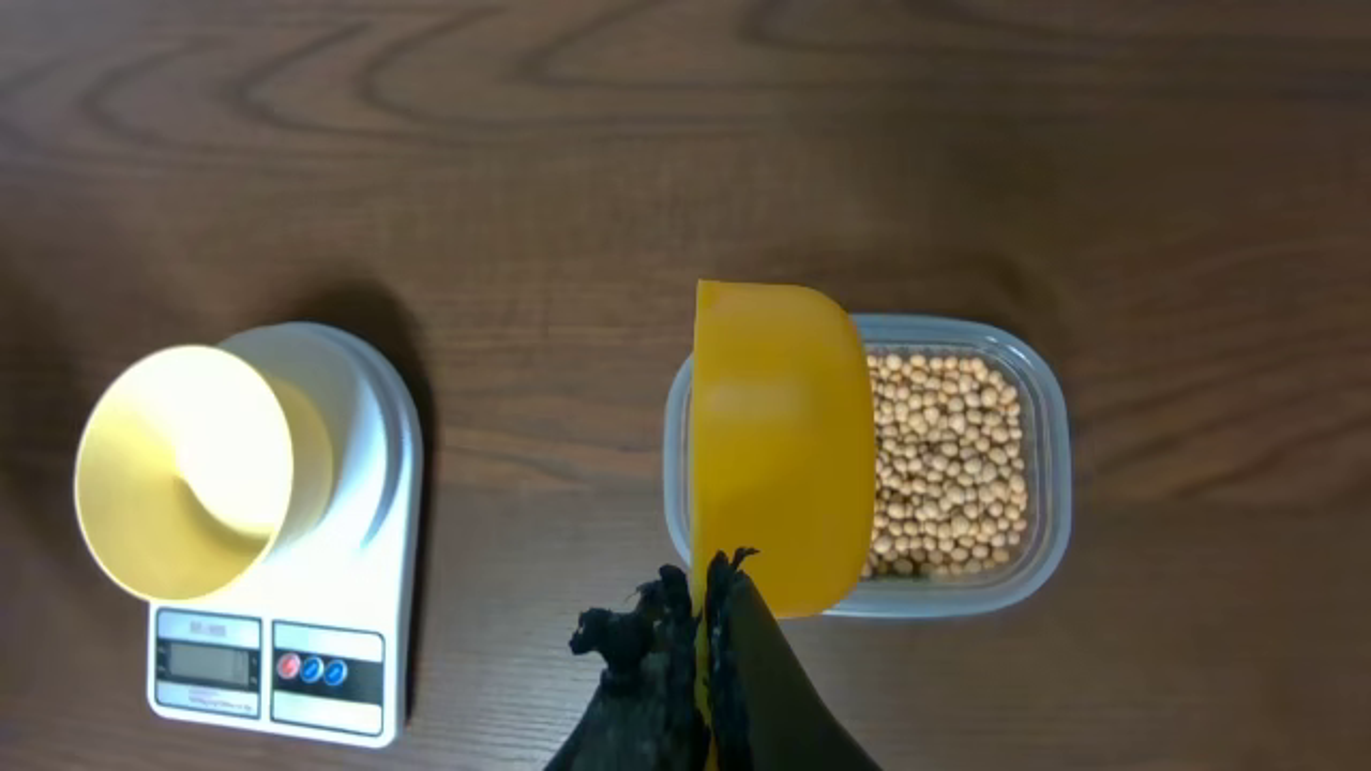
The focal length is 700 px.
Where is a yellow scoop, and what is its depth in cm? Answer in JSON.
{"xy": [782, 427], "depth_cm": 11.0}
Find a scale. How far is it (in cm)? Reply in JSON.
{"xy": [279, 654], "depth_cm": 37.2}
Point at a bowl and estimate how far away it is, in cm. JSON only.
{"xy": [883, 598], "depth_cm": 27.9}
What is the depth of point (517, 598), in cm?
37.4
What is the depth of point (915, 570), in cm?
29.4
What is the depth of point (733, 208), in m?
0.380
